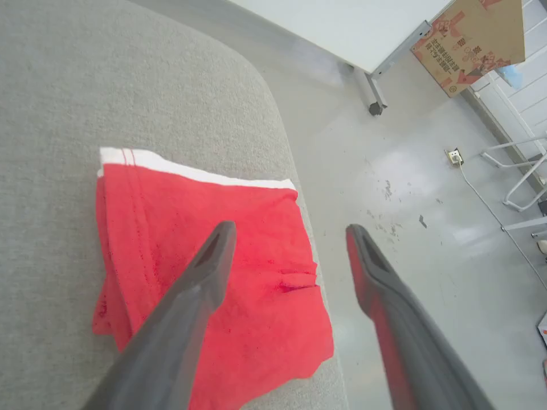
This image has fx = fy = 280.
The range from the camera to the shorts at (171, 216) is 16.3 cm.
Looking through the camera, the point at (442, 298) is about 108.3 cm away.
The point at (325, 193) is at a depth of 94.1 cm.
